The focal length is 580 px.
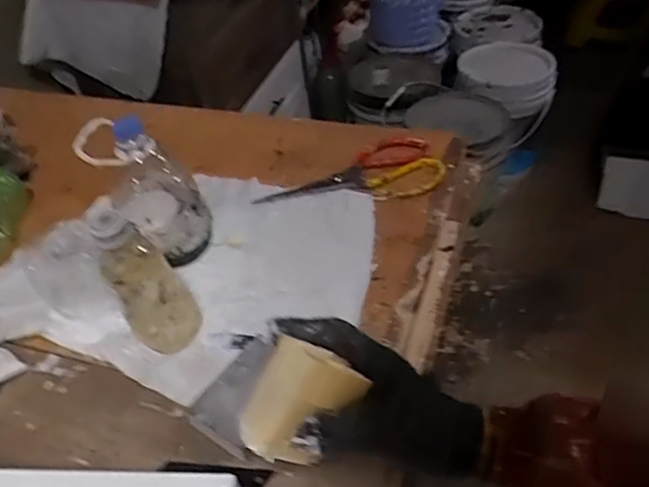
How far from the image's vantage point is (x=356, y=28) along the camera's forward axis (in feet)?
7.85

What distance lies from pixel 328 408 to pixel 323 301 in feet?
0.84

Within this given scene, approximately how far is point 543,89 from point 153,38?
41.32 inches

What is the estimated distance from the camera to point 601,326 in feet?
5.51

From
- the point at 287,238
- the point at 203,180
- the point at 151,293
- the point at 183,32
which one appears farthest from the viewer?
the point at 183,32

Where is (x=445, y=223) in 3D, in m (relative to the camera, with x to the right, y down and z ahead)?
(0.141, -0.024, 0.677)

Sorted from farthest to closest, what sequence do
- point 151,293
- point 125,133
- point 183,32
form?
point 183,32, point 125,133, point 151,293

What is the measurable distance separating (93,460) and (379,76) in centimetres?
169.6

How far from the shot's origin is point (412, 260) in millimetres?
637

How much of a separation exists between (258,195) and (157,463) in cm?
35.1

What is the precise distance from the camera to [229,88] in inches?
61.12

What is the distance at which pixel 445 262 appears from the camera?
63.1 centimetres

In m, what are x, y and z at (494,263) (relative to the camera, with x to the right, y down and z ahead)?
(0.502, 0.058, 1.715)

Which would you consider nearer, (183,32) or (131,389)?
(131,389)

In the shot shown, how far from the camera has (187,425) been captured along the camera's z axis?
517 mm

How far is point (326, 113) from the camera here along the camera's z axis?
216.3 cm

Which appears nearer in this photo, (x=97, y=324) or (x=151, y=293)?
(x=151, y=293)

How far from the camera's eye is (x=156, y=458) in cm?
50.0

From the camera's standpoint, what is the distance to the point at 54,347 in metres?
0.60

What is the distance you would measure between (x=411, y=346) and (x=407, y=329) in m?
0.02

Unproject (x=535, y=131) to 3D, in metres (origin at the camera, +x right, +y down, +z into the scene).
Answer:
(0.597, -0.319, 1.652)

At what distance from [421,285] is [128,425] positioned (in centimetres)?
31.5

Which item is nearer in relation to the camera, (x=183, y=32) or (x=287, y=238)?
(x=287, y=238)
